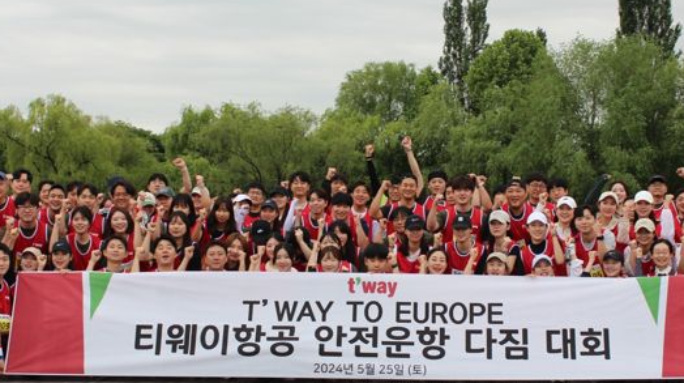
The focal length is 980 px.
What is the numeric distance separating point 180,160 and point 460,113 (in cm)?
4090

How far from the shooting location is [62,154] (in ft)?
161

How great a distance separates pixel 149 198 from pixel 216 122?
45.2 meters

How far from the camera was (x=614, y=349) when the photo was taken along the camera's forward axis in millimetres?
9309

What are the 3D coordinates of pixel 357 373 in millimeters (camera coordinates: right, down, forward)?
(147, 1744, 9497)

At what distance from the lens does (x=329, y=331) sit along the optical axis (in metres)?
9.61

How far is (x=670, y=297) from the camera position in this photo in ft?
30.7

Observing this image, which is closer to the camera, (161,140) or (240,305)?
(240,305)

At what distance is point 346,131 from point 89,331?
1908 inches

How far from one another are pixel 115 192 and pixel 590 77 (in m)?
34.5

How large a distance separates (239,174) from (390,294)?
1786 inches

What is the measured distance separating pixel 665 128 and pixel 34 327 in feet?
116

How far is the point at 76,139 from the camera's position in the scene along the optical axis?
4922 cm

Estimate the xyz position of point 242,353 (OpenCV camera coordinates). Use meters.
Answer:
(-0.97, 1.58, 9.70)

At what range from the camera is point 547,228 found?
10.0m

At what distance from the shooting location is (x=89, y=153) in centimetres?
4951

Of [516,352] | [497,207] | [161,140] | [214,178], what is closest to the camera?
[516,352]

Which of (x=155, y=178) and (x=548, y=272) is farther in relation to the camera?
(x=155, y=178)

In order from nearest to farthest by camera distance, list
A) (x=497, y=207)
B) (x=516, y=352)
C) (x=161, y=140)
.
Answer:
(x=516, y=352) < (x=497, y=207) < (x=161, y=140)

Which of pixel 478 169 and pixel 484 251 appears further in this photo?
pixel 478 169

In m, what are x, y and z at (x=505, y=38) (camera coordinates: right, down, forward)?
(10.00, -9.32, 59.06)

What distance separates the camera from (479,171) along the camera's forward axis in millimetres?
45978

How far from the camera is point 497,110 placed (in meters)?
46.0
